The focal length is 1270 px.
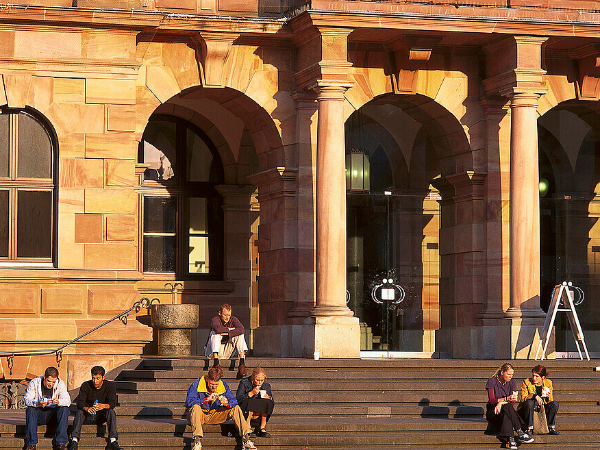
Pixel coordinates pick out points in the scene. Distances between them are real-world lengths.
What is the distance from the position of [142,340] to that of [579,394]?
8.29 metres

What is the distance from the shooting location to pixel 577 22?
82.6 feet

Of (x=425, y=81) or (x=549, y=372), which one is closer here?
(x=549, y=372)

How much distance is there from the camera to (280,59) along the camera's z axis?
26028 millimetres

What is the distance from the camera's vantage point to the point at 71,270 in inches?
953

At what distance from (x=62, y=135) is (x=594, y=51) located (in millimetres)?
11003

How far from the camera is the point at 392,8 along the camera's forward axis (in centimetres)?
2473

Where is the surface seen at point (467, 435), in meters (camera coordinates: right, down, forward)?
(2.49, 3.12, 18.80)

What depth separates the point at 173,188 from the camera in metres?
29.6

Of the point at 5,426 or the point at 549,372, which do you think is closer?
the point at 5,426

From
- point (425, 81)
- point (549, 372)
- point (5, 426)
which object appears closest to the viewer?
point (5, 426)

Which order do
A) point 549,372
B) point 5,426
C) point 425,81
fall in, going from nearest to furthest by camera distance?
point 5,426 < point 549,372 < point 425,81

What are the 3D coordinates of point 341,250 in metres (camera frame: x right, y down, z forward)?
(0.80, 0.49, 24.47)

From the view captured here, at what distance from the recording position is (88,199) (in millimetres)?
24459

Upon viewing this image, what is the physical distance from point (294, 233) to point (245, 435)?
8.73m

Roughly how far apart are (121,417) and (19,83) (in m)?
7.97

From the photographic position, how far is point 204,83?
25641 mm

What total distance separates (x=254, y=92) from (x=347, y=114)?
6.43ft

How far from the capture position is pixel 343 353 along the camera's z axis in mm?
23954

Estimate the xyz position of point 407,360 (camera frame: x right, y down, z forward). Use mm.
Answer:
(1985, 2496, 23281)

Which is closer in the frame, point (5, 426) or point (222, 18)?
point (5, 426)

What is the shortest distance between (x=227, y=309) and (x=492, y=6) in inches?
329

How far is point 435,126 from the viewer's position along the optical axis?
89.5 ft
